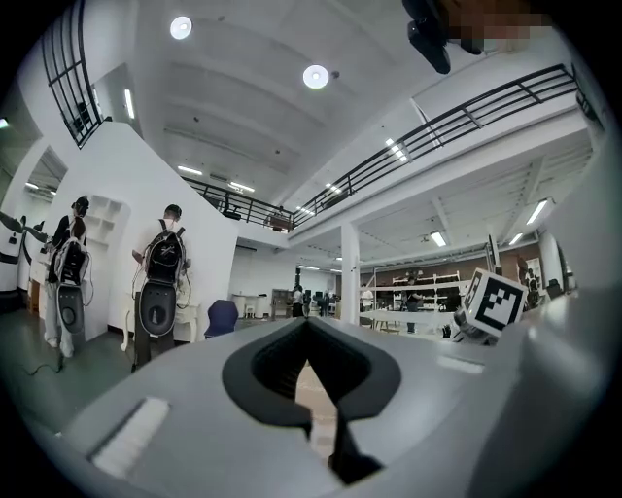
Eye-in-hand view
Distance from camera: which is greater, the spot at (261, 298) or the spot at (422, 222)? My answer is the spot at (261, 298).
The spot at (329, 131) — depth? Somewhere near 4.25 m.
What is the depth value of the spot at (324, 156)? The camera is 4.50 m from the spot at (324, 156).
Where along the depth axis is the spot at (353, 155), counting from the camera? 5.18 m, roughly.
